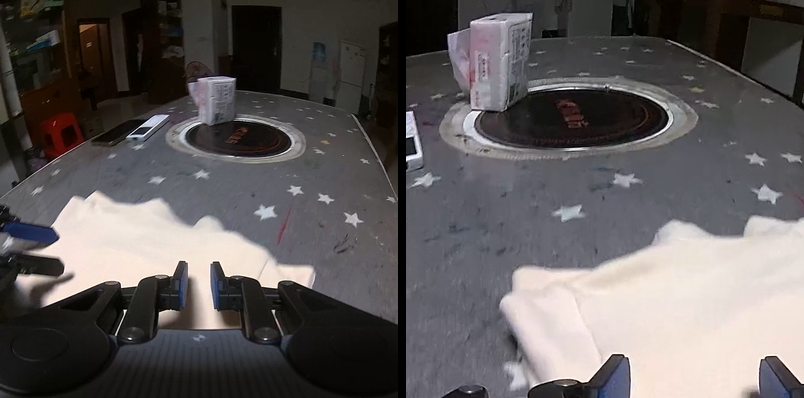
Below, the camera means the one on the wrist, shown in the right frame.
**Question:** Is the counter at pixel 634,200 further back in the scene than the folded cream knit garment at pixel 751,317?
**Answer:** yes

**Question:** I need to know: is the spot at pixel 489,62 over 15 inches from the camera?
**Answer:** yes

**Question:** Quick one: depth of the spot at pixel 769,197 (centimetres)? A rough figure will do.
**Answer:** 35 centimetres

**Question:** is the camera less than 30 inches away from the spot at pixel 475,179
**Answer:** yes

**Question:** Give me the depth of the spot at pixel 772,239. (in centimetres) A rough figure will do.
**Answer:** 25 centimetres

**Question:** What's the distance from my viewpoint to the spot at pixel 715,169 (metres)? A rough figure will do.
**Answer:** 0.39 metres

